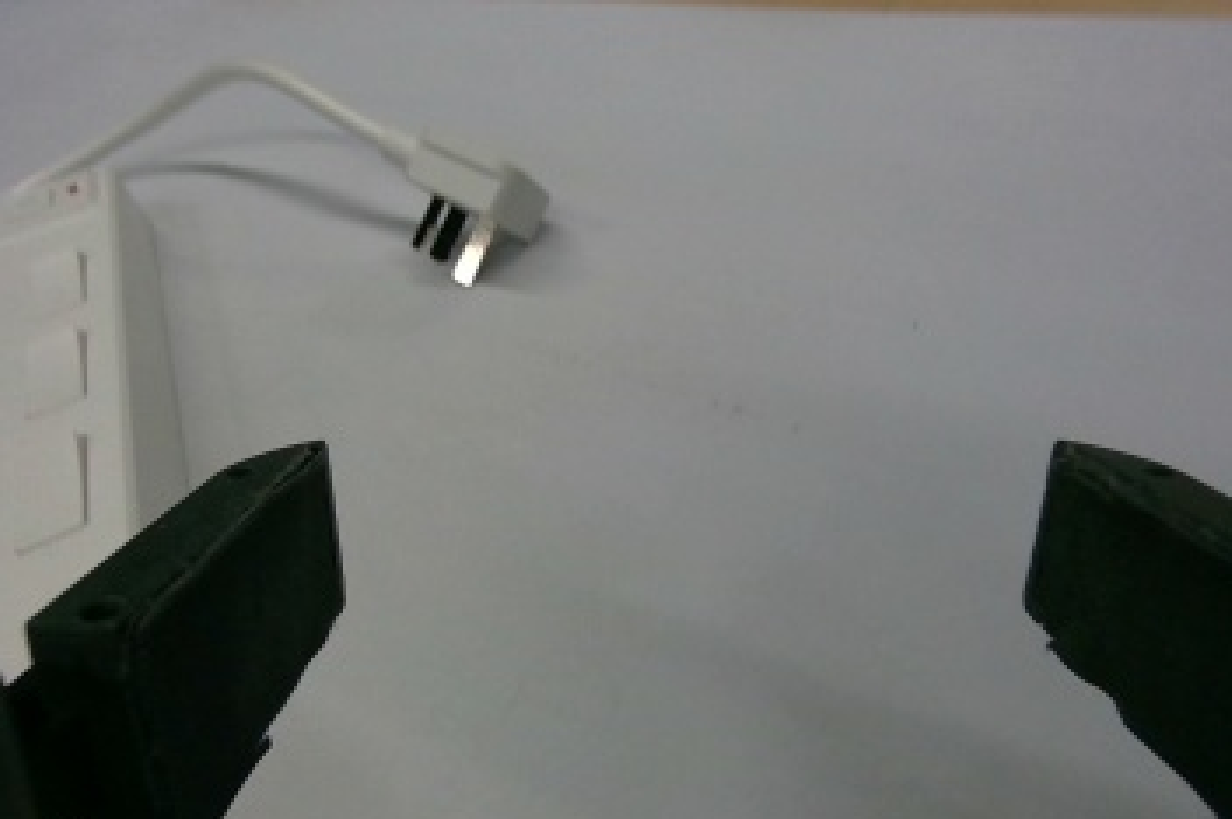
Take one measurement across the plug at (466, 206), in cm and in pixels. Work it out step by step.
Physical span ≈ 3.6 cm
Opposite edges: (404, 157), (503, 235)
Span in pixels = √((503 − 404)² + (235 − 157)²) = 126 px
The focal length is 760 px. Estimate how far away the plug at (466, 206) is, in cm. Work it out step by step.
Depth = focal length × physical span / span in pixels = 760 × 3.6 / 126 = 21.7 cm
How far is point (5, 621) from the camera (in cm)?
14.2
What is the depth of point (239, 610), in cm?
7.2
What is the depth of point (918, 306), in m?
0.20
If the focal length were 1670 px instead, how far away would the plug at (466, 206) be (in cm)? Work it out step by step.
Depth = focal length × physical span / span in pixels = 1670 × 3.6 / 126 = 47.7 cm
